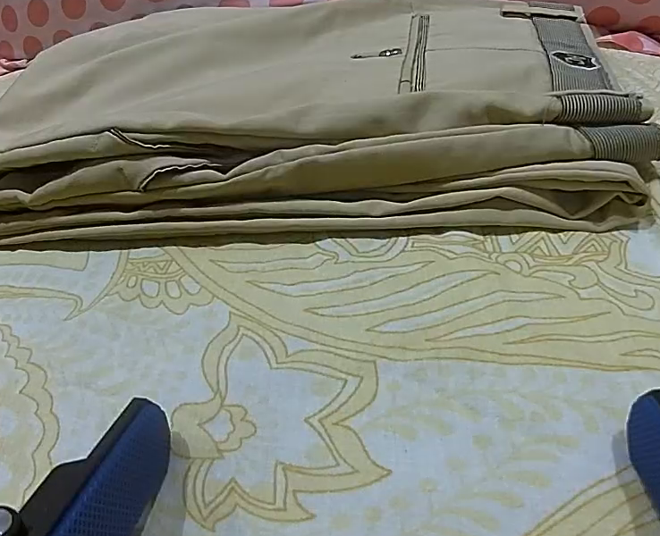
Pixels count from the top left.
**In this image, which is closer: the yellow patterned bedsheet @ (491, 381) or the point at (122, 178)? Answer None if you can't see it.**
The yellow patterned bedsheet @ (491, 381)

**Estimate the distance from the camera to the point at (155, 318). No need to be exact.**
15 centimetres

